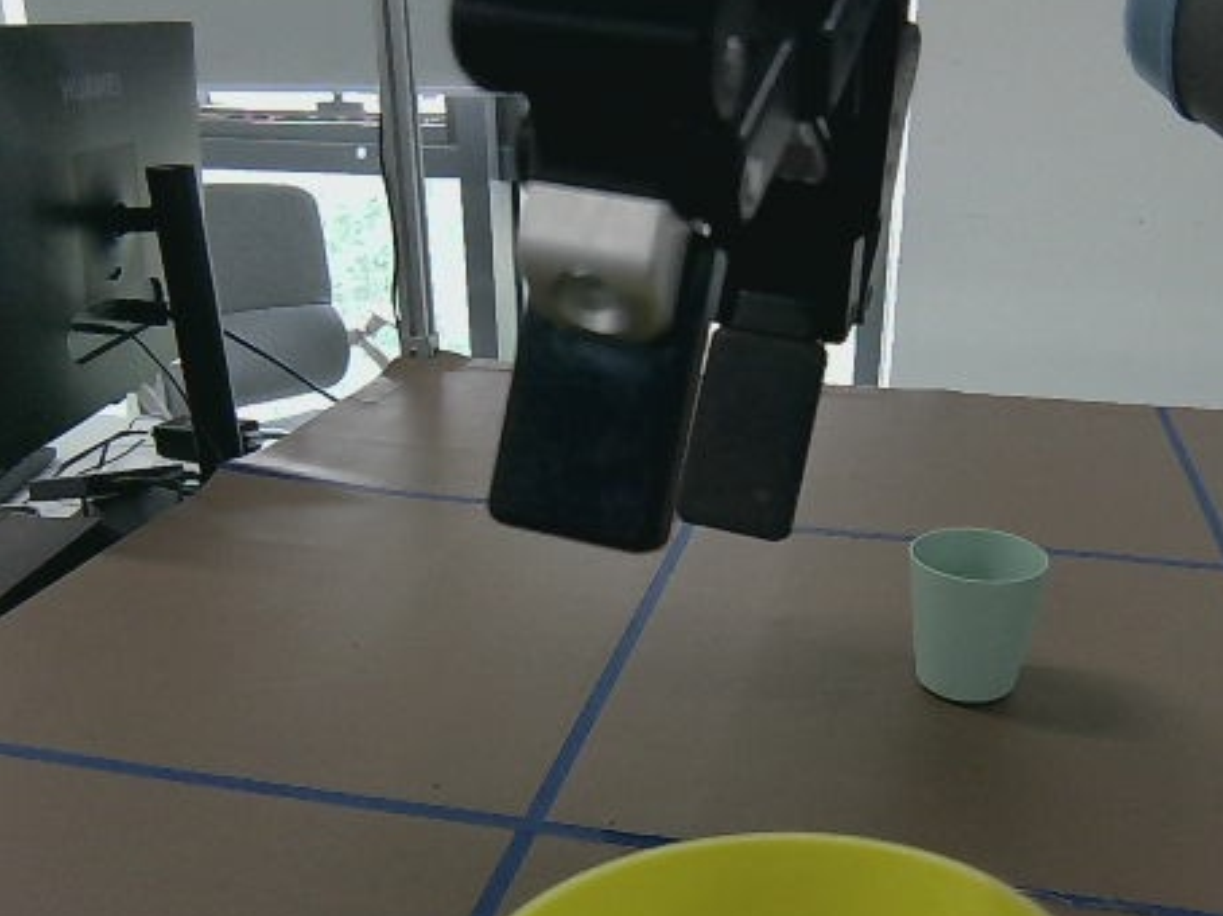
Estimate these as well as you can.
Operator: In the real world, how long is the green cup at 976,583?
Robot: Somewhere around 10.4cm.
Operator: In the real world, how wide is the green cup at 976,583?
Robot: About 6.7cm.
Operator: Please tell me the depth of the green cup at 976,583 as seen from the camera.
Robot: Estimated at 68.6cm.
